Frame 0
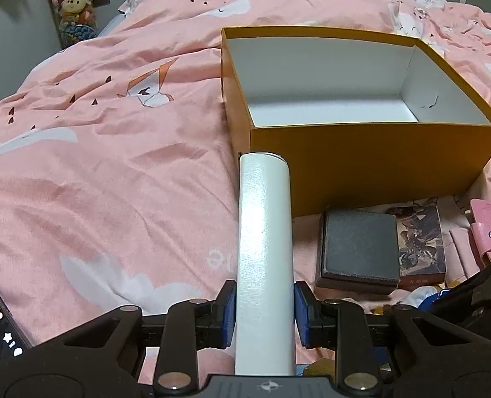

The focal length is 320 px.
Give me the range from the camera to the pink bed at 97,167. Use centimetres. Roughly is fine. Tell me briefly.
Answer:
30 cm, roughly.
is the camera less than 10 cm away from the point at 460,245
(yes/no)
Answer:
no
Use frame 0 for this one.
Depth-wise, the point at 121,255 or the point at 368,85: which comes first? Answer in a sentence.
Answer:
The point at 121,255 sits closer.
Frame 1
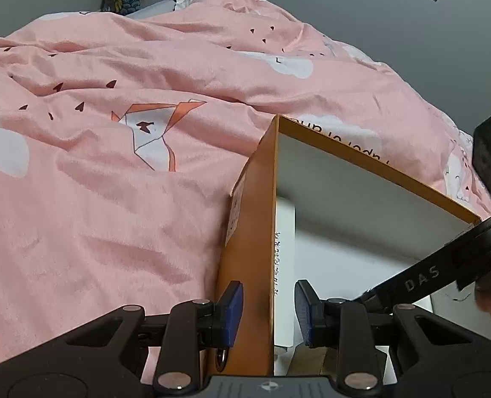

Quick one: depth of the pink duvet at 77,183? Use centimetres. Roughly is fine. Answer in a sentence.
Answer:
Its depth is about 24 cm.
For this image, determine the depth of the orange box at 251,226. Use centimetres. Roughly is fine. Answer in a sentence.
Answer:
The depth is 21 cm.
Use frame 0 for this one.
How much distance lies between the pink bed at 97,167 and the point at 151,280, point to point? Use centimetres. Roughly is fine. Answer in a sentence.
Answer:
It's about 14 cm.
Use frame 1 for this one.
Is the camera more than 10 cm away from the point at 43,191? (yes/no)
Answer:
yes
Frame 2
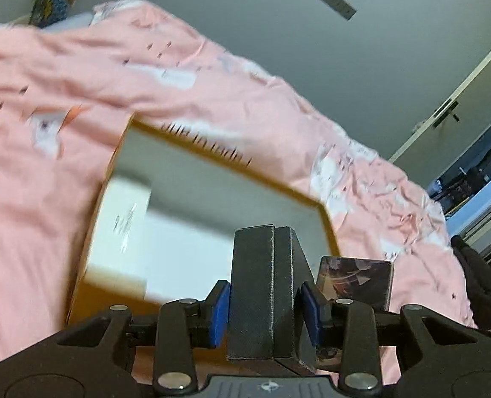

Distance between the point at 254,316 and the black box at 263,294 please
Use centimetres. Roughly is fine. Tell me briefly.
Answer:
~1 cm
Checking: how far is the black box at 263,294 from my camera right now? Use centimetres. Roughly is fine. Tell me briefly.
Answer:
About 13 cm from the camera.
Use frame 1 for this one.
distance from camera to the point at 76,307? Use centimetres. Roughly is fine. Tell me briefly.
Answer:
17 cm or so.
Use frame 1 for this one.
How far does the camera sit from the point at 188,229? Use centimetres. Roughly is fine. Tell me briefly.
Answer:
26 cm.
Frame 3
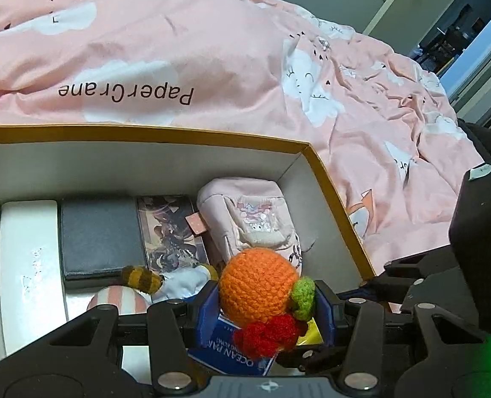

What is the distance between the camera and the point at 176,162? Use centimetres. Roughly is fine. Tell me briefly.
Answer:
Depth: 27 cm.
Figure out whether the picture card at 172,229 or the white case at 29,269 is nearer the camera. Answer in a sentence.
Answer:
It looks like the white case is nearer.
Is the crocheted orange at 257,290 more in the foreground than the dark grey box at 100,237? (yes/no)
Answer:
yes
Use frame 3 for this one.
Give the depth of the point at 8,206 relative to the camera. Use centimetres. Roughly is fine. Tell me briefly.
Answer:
Roughly 22 cm.
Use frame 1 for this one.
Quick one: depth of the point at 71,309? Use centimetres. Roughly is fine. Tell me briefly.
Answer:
About 17 cm.
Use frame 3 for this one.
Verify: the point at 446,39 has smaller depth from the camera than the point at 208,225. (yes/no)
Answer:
no
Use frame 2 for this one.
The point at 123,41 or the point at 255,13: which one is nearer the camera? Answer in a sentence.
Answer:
The point at 123,41 is closest.
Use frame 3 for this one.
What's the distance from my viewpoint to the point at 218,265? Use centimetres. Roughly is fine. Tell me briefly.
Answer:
29 cm or so.
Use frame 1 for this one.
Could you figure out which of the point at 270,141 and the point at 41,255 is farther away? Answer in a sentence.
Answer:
The point at 270,141 is further.
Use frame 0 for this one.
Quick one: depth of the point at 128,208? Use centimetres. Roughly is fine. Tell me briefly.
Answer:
About 27 cm from the camera.
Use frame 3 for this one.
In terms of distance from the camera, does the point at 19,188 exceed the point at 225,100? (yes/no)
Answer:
no
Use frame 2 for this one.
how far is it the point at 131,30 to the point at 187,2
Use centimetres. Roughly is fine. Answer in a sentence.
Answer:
They're about 130 cm apart.
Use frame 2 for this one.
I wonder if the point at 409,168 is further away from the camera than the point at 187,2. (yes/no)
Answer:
yes
